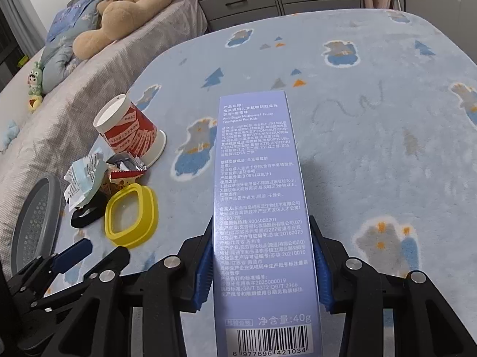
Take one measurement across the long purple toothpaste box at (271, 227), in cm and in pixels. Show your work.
True size: about 4.2 cm
Edge pixels: (213, 231), (309, 225)
Apparent size = sqrt((309 - 213)^2 + (231 - 225)^2) = 96 px
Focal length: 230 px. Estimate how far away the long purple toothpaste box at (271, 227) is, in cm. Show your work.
Distance = focal length * true size / apparent size = 230 * 4.2 / 96 = 10.1 cm
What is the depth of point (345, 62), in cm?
27.2
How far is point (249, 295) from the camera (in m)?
0.080
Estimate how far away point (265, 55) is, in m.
0.333
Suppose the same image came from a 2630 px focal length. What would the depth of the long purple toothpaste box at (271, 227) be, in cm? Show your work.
Distance = focal length * true size / apparent size = 2630 * 4.2 / 96 = 115.1 cm
